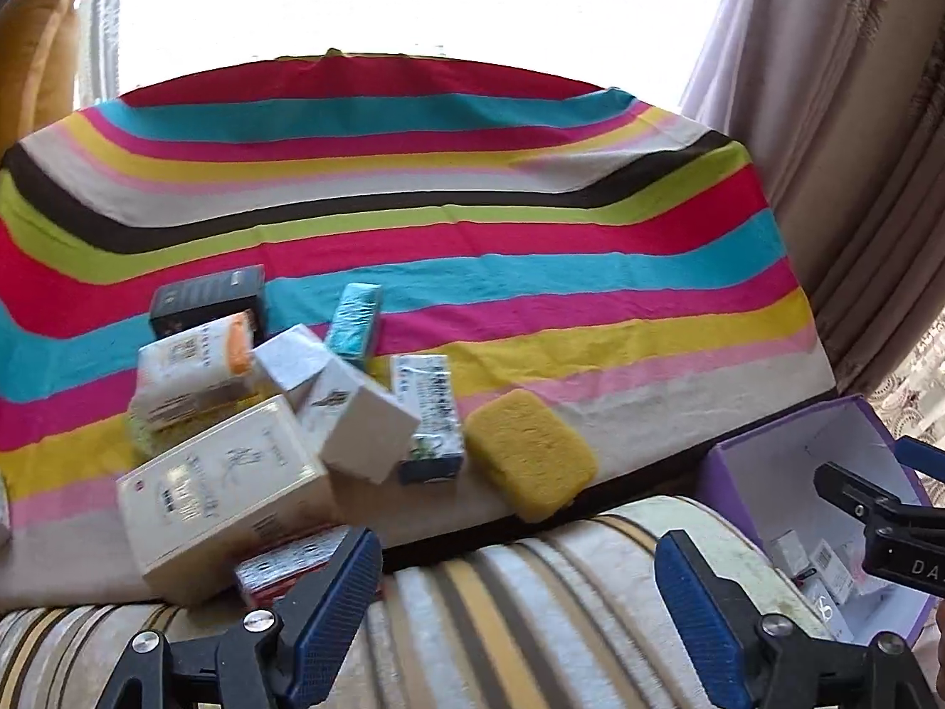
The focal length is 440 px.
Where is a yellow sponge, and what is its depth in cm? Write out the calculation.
Position in the image: (528, 454)
Opposite edges: (487, 402), (571, 500)
Apparent size = sqrt((571 - 487)**2 + (500 - 402)**2) = 129 px
Real size ~ 6.8 cm
Depth = focal length * real size / apparent size = 440 * 6.8 / 129 = 23.2 cm
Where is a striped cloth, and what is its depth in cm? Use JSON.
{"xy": [453, 223], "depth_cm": 41.0}
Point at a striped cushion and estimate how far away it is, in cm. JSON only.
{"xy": [524, 671], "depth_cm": 13.4}
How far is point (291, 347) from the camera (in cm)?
20.9
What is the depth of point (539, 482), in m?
0.213
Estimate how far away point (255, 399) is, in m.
0.215
